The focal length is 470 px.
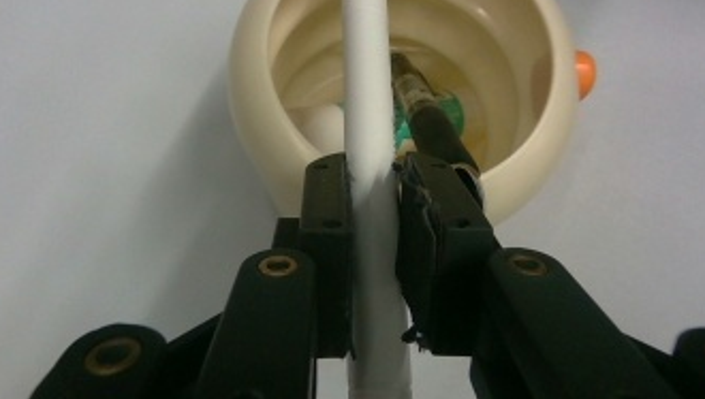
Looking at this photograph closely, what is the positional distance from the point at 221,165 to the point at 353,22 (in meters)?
0.13

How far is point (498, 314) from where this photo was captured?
68 mm

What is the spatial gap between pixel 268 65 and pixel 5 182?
16.6cm

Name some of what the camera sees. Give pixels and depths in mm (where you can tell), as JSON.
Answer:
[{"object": "green band", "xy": [449, 112]}, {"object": "white pen", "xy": [368, 103], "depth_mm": 95}, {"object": "cream duck-shaped pen holder", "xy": [413, 58]}]

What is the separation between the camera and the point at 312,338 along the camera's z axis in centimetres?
6.0

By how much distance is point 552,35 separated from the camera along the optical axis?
0.422 ft

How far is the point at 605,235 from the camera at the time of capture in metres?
0.22

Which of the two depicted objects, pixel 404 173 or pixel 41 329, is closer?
pixel 404 173

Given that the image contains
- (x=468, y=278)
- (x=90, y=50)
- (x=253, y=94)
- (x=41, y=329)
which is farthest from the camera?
(x=90, y=50)

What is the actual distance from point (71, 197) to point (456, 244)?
0.20m

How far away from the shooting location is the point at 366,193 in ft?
0.30

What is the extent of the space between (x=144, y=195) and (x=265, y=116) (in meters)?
0.12

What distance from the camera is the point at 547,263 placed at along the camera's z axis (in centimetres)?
7.5

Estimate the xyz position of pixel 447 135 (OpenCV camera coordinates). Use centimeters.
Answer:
(2.1, -1.4, 10.4)

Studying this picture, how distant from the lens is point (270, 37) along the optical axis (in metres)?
0.13

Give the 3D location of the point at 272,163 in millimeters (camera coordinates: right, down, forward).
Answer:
(-22, -10, 125)

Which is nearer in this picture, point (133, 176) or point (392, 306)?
point (392, 306)

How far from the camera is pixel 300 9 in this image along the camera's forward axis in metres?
0.14
